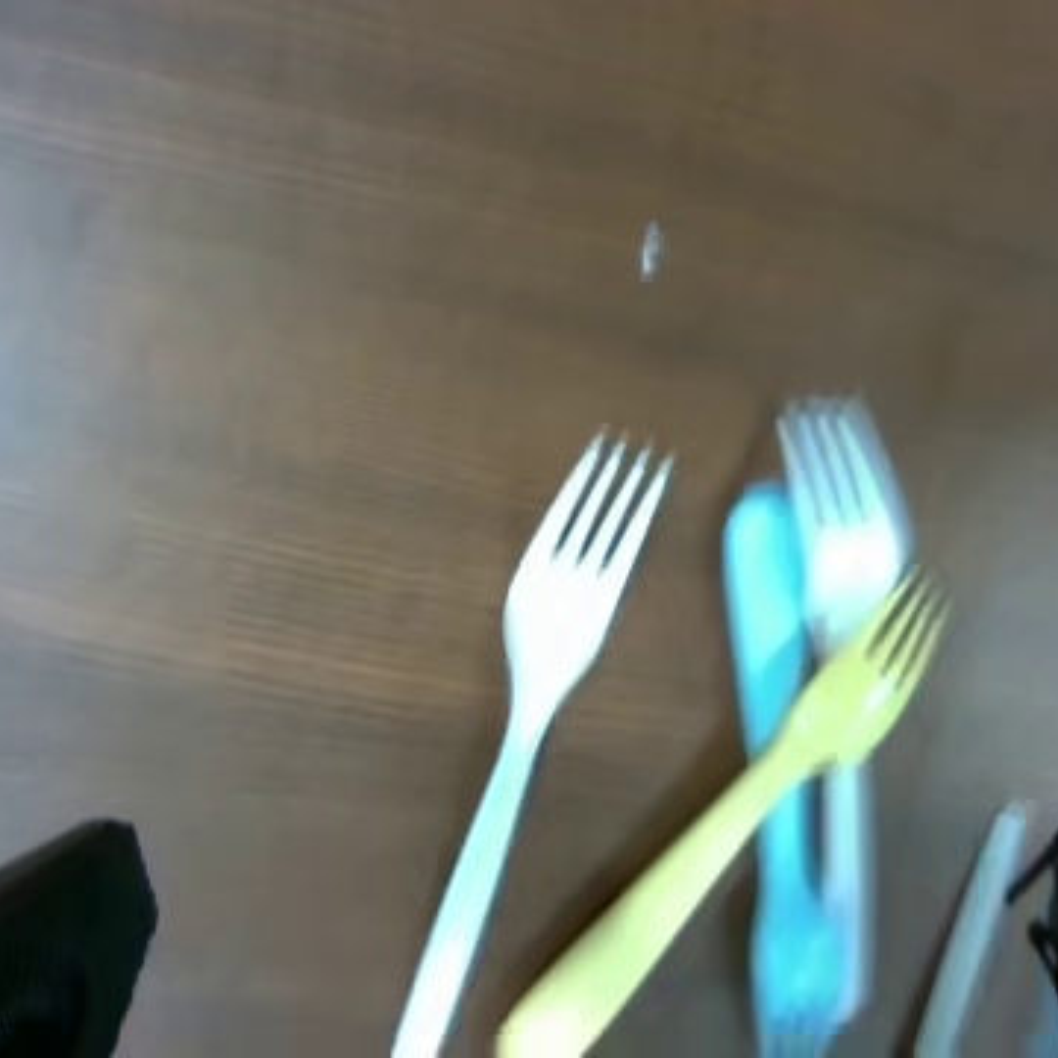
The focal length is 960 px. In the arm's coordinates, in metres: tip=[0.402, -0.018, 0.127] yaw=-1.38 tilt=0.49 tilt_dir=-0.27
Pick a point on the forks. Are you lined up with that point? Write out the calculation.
Forks: at (542, 636)
Spot straight below the gripper: (463, 654)
Offset right in the image ~ 0.019 m
Offset up in the image ~ 0.005 m
Image right, in the arm's axes = (cos(yaw), sin(yaw)) = (cos(-1.38), sin(-1.38)) = (0.190, -0.982)
Image up, in the arm's axes = (-sin(yaw), cos(yaw)) = (0.982, 0.190)
Move = offset right * image right + offset up * image up = 0.019 * (0.190, -0.982) + 0.005 * (0.982, 0.190) = (0.009, -0.018) m
Goal = tip + move = (0.402, -0.018) + (0.009, -0.018) = (0.411, -0.036) m
Distance to move = sqrt(0.009**2 + (-0.018)**2) = 0.02012 m
Lined up (within 0.02 m)? 0.02012 >= 0.02, so no
